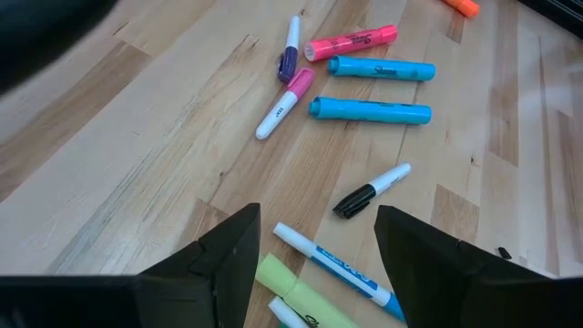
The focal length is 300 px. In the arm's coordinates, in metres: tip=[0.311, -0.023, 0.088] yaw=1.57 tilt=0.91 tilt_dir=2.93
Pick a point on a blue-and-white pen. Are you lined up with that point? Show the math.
Blue-and-white pen: pixel (381, 296)
Where the gripper would land, going straight down: (274, 265)
Offset right in the picture ≈ 0.075 m
Offset up in the picture ≈ -0.015 m
Picture right, in the arm's axes = (cos(yaw), sin(yaw)) = (cos(1.57), sin(1.57)) = (0.001, 1.000)
Picture up, in the arm's axes = (-sin(yaw), cos(yaw)) = (-1.000, 0.001)
Move = offset right × picture right + offset up × picture up = 0.075 × (0.001, 1.000) + (-0.015) × (-1.000, 0.001) = (0.015, 0.075) m
New position = tip + move = (0.311, -0.023) + (0.015, 0.075) = (0.326, 0.052) m
Distance to move = √(0.015² + 0.075²) = 0.076 m
Lined up (within 0.02 m)? 0.076 ≥ 0.02, so no
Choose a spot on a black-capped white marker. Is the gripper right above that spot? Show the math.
Black-capped white marker: pixel (355, 201)
Where the gripper would land, going straight down: (274, 265)
Offset right in the picture ≈ 0.061 m
Offset up in the picture ≈ 0.050 m
Picture right, in the arm's axes = (cos(yaw), sin(yaw)) = (cos(1.57), sin(1.57)) = (0.001, 1.000)
Picture up, in the arm's axes = (-sin(yaw), cos(yaw)) = (-1.000, 0.001)
Move = offset right × picture right + offset up × picture up = 0.061 × (0.001, 1.000) + 0.050 × (-1.000, 0.001) = (-0.050, 0.061) m
New position = tip + move = (0.311, -0.023) + (-0.050, 0.061) = (0.261, 0.038) m
Distance to move = √((-0.050)² + 0.061²) = 0.079 m
Lined up (within 0.02 m)? 0.079 ≥ 0.02, so no
